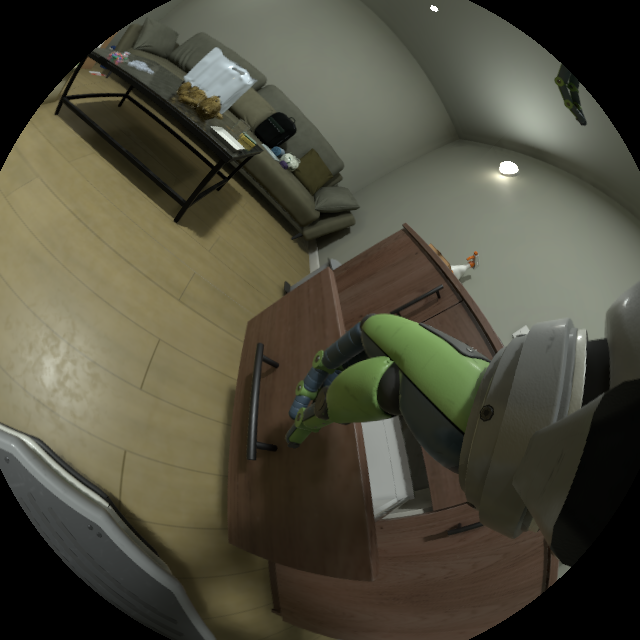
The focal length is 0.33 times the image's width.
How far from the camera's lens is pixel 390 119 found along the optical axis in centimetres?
165.2

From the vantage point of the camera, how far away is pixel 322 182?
1.830 m

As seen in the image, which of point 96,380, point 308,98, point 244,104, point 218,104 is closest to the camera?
point 96,380

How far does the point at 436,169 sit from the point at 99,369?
2.799 meters

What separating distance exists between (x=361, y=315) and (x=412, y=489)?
53.5 cm

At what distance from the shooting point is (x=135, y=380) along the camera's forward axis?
40.8cm

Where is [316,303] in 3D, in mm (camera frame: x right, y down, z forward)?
(-6, -27, 346)

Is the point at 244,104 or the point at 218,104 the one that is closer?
the point at 218,104

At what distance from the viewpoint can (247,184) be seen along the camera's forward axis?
1658 millimetres

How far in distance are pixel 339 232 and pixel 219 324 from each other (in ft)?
5.409

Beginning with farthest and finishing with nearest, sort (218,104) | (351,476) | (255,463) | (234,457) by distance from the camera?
(218,104) → (234,457) → (255,463) → (351,476)

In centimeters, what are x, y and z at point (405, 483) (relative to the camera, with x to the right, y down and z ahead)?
(20.1, 38.5, 36.8)

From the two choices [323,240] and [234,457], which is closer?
[234,457]

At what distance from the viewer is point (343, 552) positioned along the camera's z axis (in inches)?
4.43

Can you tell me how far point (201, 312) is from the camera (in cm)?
72.4

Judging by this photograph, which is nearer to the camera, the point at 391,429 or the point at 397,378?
the point at 397,378

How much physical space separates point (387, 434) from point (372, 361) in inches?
19.58

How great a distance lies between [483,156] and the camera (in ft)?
4.099

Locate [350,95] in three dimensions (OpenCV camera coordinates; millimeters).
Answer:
(350, -2579, 1438)

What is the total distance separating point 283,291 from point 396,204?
1.340 meters

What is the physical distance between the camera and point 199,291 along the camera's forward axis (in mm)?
755

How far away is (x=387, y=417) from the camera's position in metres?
0.080

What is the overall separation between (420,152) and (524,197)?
69.52 inches
